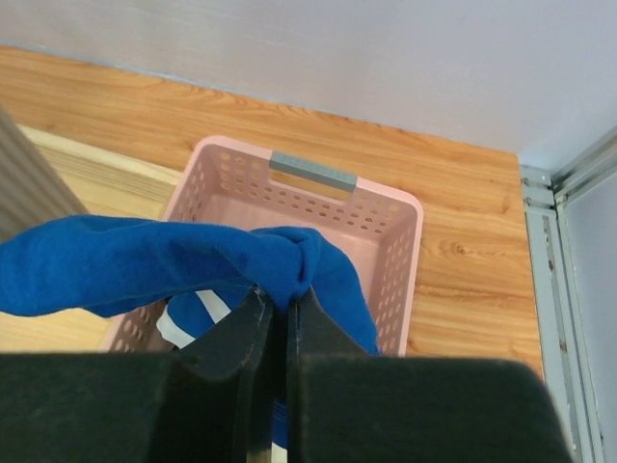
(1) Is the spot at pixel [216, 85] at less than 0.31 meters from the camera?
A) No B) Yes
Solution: A
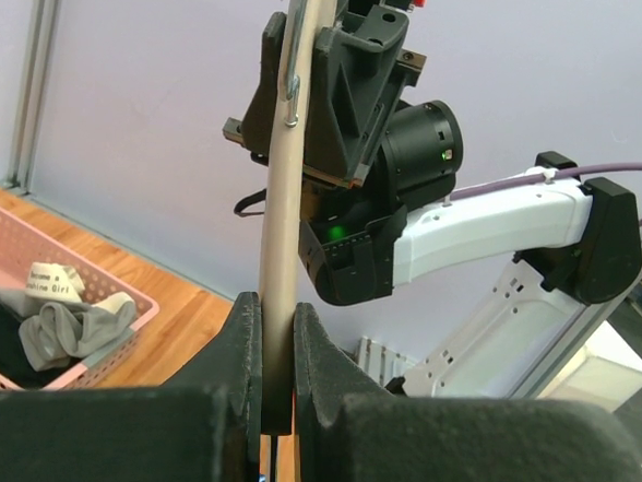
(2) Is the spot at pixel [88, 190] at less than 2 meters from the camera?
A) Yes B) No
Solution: A
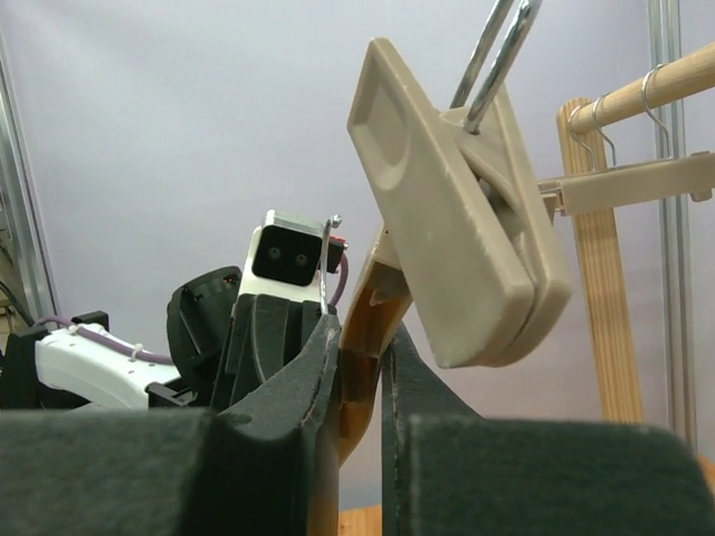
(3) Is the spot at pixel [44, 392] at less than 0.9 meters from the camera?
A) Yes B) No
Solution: A
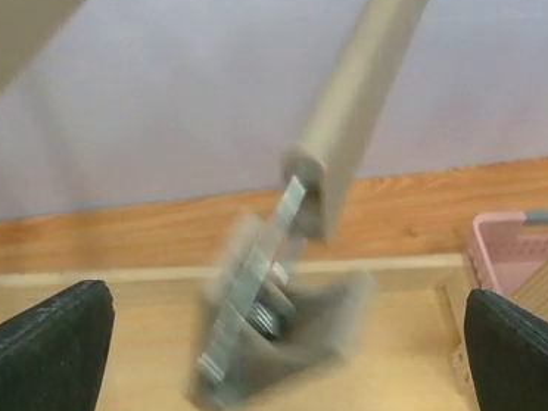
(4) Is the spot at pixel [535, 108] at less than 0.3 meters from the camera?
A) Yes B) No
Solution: B
